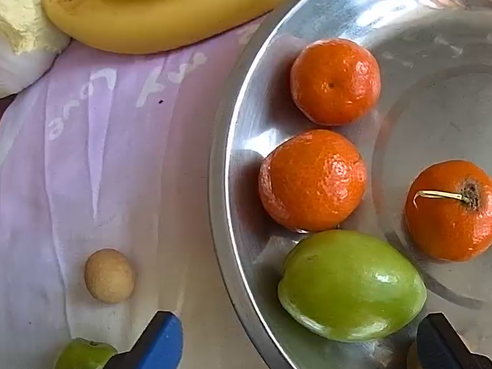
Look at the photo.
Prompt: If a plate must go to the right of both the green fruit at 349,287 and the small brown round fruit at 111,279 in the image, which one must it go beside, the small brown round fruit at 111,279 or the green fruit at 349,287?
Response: the green fruit

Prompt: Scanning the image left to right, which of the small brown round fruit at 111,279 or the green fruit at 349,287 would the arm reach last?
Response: the green fruit

